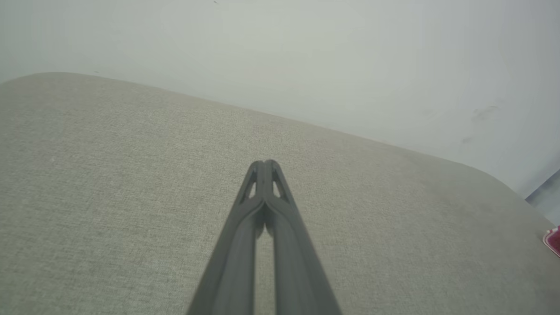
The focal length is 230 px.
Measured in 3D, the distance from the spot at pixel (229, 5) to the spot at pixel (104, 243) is 52.4 centimeters.
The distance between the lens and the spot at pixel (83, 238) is 17.2 centimeters.
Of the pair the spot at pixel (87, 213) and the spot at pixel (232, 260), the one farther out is the spot at pixel (87, 213).
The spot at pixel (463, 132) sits 74.0 centimeters from the camera.
